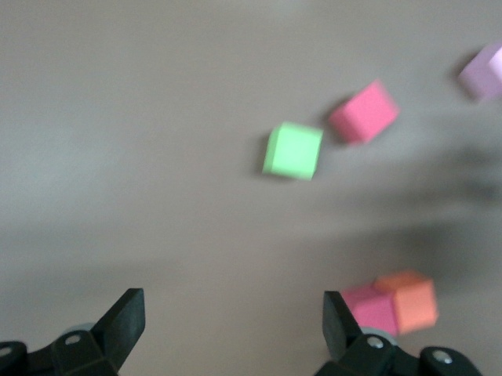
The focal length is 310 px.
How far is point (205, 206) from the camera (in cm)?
46.9
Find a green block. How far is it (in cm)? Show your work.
Pixel: (293, 146)
Endpoints: (268, 146), (318, 155)
Apparent size = sqrt((318 - 268)**2 + (155 - 146)**2) = 51 px
Real size ~ 7.4 cm
Depth = focal length * real size / apparent size = 310 * 7.4 / 51 = 45.0 cm
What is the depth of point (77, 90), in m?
0.439
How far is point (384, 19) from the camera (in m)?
0.493
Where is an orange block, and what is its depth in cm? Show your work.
Pixel: (416, 307)
Endpoints: (400, 272), (414, 329)
Apparent size = sqrt((414 - 400)**2 + (329 - 272)**2) = 59 px
Real size ~ 9.3 cm
Depth = focal length * real size / apparent size = 310 * 9.3 / 59 = 48.9 cm
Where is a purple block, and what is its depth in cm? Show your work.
Pixel: (481, 74)
Endpoints: (480, 52), (480, 99)
Apparent size = 99 - 52 = 47 px
Real size ~ 7.7 cm
Depth = focal length * real size / apparent size = 310 * 7.7 / 47 = 50.8 cm
